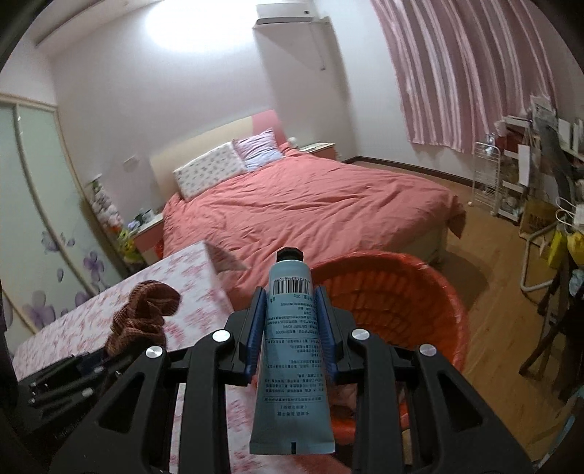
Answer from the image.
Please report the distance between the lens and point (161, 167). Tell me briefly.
Roughly 1.90 m.

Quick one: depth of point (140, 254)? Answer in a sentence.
It's 1.96 m away.

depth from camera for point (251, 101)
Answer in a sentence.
The depth is 2.14 m.

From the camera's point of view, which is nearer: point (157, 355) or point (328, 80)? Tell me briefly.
Point (157, 355), by the look of it.

